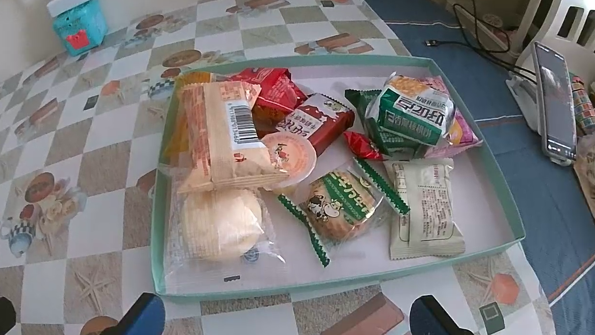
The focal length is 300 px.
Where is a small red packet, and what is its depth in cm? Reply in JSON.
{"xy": [360, 146], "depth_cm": 23.8}
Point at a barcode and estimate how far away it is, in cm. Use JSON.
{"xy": [243, 129], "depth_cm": 17.1}
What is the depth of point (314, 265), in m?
0.212
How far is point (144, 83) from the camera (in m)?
0.317
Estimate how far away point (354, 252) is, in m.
0.216
